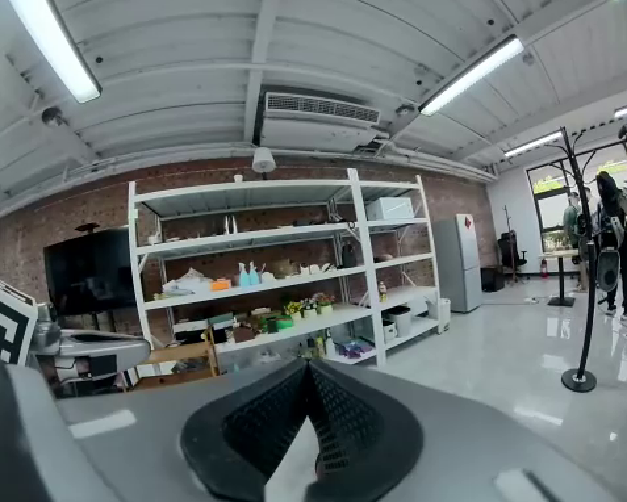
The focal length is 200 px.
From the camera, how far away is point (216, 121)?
74.97 inches

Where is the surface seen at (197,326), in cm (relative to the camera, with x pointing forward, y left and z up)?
(153.1, 103.6, -65.8)

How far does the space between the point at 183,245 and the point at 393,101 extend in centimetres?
267.4

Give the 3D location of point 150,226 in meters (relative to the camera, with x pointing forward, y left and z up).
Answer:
(1.770, 1.738, 0.298)

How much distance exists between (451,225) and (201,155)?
11.079ft

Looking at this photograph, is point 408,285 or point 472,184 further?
point 472,184

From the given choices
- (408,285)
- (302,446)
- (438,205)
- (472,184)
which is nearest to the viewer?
(302,446)

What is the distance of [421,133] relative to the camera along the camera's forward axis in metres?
2.69

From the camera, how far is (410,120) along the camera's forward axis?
2101 mm

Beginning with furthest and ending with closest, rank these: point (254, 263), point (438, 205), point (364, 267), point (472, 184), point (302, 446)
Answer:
point (472, 184), point (438, 205), point (254, 263), point (364, 267), point (302, 446)

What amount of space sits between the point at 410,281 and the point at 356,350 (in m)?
1.32

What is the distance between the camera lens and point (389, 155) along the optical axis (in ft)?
8.64

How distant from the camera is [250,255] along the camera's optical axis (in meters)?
2.06

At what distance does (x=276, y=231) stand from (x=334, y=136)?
1422mm

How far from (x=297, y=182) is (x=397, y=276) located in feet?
6.27

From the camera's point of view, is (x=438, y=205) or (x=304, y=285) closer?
(x=304, y=285)

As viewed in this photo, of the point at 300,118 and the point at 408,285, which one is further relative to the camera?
the point at 408,285

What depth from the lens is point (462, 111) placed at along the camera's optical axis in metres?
2.09

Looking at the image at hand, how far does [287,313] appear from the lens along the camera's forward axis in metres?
1.75

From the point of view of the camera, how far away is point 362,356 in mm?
1643

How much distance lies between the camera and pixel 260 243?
6.691ft

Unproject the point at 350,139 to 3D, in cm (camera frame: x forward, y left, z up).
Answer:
(223.8, -44.0, 134.3)

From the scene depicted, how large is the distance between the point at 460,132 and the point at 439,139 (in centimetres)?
37.8
